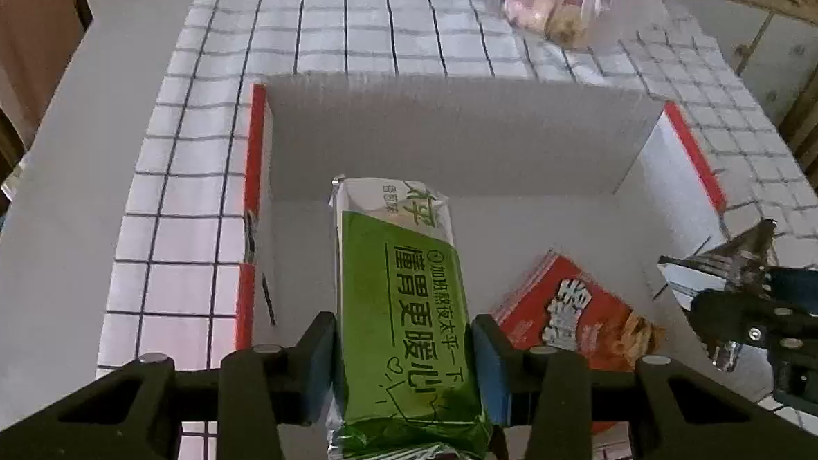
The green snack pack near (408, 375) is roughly 3.5 centimeters across.
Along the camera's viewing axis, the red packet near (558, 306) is 31.2 centimeters out.
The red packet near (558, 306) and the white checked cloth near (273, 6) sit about 42.4 centimeters from each other.
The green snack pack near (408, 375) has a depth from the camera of 12.5 centimeters.
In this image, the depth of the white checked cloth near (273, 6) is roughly 52.5 centimeters.
